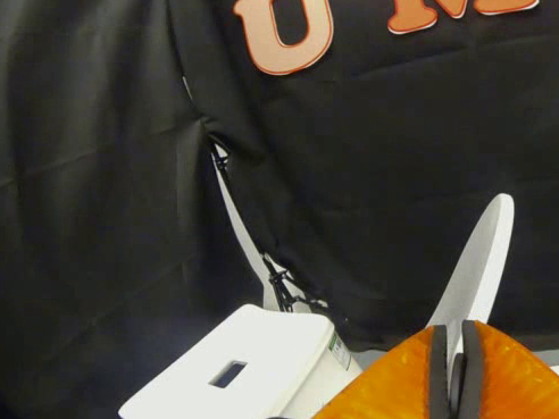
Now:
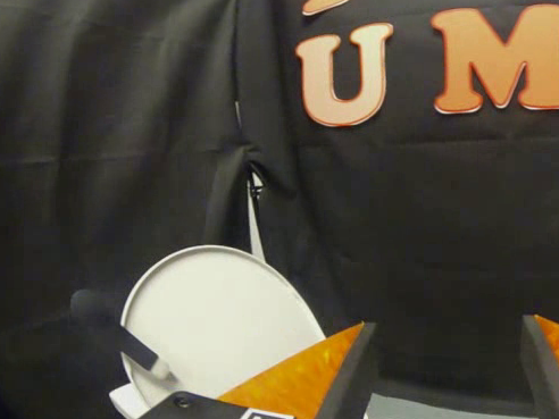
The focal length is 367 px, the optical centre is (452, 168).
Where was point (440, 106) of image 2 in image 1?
[393, 27]
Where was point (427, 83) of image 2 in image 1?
[376, 8]
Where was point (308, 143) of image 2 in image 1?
[265, 99]
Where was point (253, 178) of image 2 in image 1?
[217, 150]
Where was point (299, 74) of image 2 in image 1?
[241, 31]
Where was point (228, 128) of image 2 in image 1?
[180, 104]
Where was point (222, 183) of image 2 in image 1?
[185, 162]
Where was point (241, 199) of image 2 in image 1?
[208, 174]
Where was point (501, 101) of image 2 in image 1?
[457, 11]
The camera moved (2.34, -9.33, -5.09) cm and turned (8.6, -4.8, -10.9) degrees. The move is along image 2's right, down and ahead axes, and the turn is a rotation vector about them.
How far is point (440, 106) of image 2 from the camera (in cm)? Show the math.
In image 1: (393, 27)
Lens distortion: too large to triangulate
Depth by eye ≈ 96.1 cm
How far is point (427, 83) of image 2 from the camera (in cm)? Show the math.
In image 1: (376, 8)
Lens distortion: too large to triangulate
Depth by eye ≈ 95.9 cm
